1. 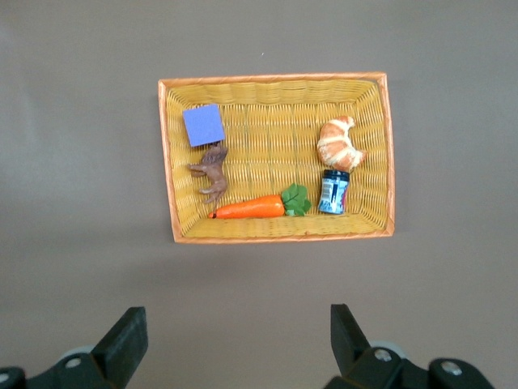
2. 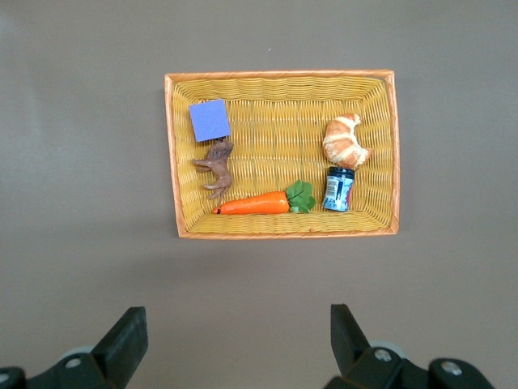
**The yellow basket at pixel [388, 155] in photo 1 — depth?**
54.8 centimeters.

